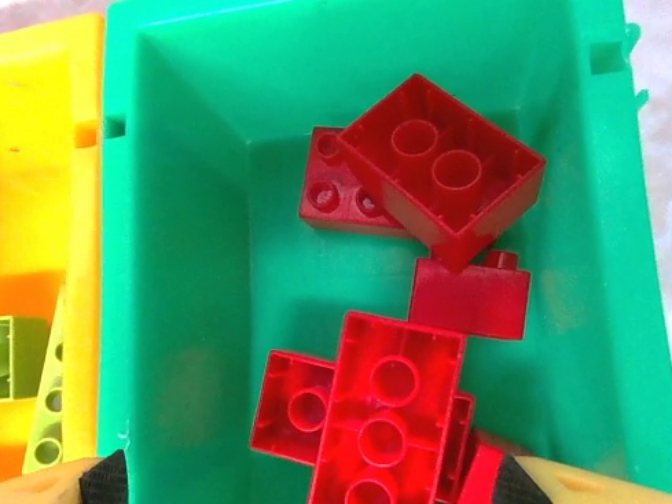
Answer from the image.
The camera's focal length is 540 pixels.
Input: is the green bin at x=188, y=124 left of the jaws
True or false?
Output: True
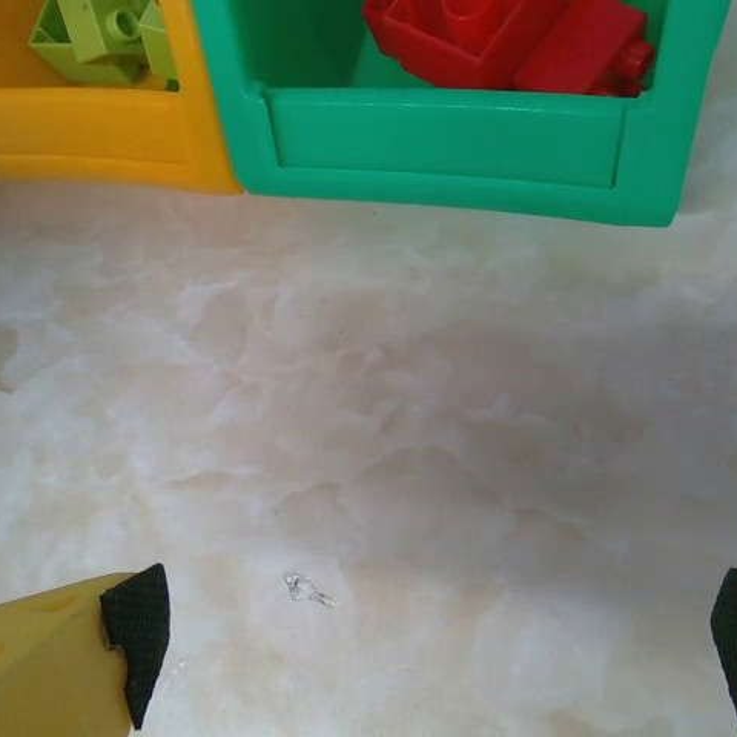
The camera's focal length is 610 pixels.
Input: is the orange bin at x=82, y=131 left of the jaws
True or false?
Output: True
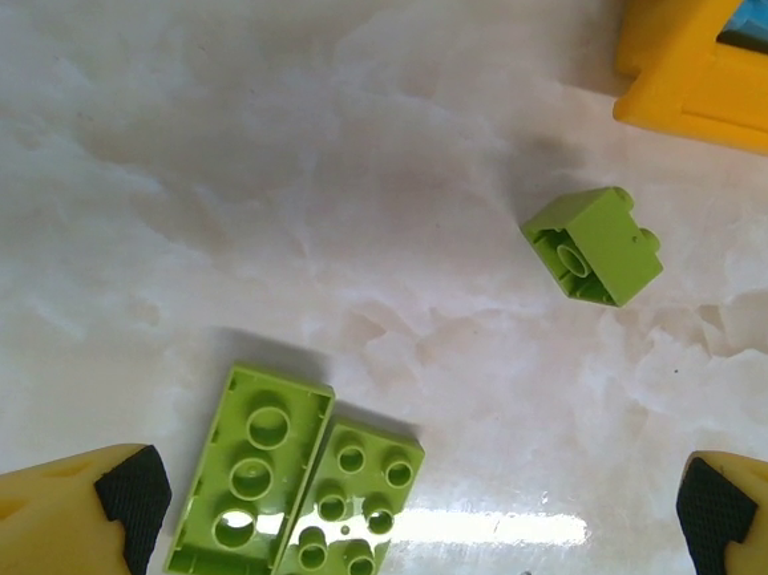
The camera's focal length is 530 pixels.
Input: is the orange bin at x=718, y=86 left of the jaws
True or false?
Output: False
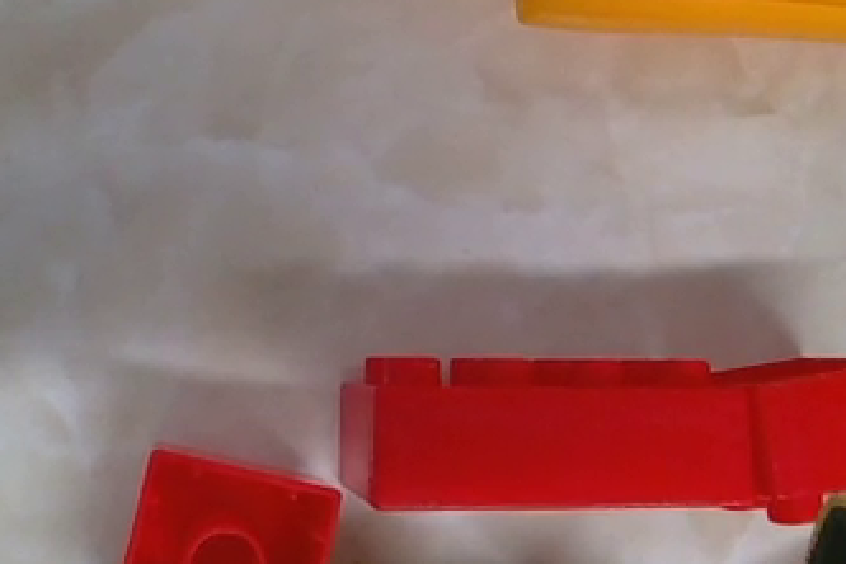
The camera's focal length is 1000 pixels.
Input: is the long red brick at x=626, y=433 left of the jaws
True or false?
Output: False
